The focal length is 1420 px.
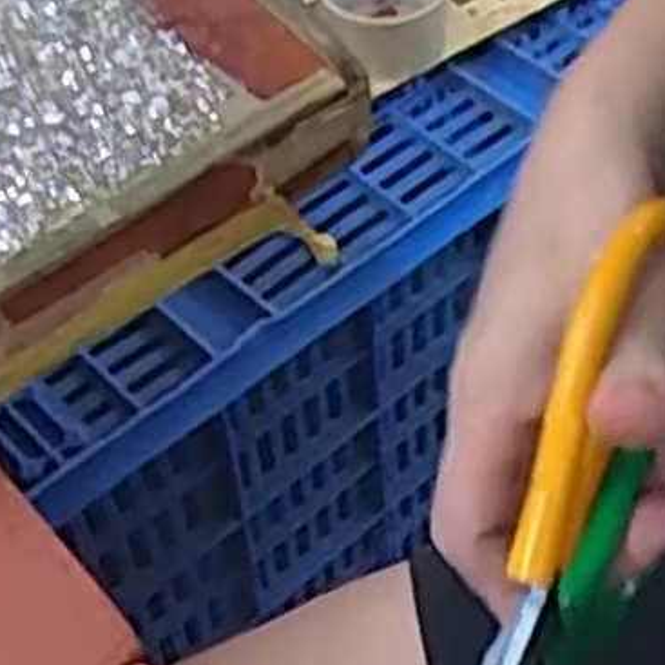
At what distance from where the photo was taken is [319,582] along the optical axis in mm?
1062

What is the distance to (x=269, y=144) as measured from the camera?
1.538ft

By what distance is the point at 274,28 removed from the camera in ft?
1.650

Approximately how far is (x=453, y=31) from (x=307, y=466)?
31.7 centimetres

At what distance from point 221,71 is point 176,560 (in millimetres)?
446

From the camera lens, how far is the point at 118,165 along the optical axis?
0.512 meters

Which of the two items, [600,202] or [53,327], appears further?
[53,327]

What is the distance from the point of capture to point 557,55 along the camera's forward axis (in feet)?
3.312

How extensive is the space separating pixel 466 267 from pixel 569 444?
0.637 meters

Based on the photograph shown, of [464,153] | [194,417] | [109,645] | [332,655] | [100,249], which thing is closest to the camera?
[109,645]

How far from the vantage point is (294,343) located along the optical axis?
849mm

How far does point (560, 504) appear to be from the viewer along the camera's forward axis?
1.055 ft

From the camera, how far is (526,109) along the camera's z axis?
0.976 meters

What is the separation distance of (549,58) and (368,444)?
303 mm

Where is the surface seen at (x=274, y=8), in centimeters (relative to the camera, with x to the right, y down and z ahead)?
(-2.0, -11.3, 49.0)

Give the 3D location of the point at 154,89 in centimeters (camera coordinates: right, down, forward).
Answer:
(-6.6, -9.1, 53.3)

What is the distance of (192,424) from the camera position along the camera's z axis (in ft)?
2.690

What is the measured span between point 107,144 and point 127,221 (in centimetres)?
8.0

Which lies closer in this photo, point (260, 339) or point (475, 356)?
point (475, 356)

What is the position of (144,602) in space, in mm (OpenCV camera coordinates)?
(-115, 165, 909)

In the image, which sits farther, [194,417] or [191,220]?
[194,417]

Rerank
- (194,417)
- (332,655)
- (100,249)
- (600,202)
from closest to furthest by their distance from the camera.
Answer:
(600,202) < (100,249) < (332,655) < (194,417)

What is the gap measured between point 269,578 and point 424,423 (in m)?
0.156
